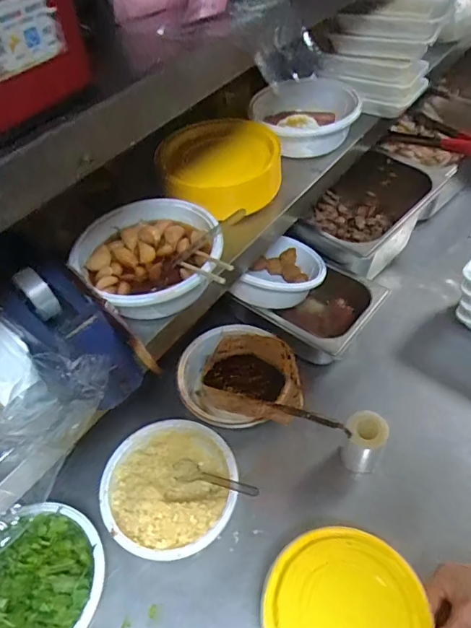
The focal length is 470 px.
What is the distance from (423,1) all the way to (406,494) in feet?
2.418

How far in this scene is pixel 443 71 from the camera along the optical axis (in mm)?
977

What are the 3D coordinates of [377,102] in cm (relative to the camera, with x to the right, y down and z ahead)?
(22.4, -33.3, 74.1)

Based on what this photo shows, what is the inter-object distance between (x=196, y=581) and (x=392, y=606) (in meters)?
0.227

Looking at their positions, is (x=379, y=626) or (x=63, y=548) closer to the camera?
(x=379, y=626)

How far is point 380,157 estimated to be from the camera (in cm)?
85.3

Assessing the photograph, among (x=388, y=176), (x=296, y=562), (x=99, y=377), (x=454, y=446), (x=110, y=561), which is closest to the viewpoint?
(x=99, y=377)

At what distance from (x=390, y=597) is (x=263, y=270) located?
501 mm

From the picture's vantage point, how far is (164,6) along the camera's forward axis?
381 millimetres

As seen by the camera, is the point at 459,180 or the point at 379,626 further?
the point at 459,180

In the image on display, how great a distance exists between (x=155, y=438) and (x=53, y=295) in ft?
0.900

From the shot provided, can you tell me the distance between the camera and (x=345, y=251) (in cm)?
76.0

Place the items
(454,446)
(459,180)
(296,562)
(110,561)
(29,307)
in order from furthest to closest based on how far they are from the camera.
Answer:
(459,180) > (454,446) > (110,561) > (296,562) > (29,307)

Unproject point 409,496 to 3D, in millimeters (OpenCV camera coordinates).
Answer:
(239, 252, 648)

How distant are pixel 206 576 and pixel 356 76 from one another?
2.396 feet

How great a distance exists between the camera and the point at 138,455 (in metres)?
0.632

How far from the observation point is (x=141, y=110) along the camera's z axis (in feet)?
1.204

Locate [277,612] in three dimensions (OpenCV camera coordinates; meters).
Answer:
(0.043, 0.311, 0.490)

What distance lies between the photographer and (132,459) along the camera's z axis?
628 mm

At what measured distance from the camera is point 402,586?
500mm

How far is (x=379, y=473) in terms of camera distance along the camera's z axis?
664 mm

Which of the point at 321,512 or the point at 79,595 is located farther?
the point at 321,512

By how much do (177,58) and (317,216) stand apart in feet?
2.071
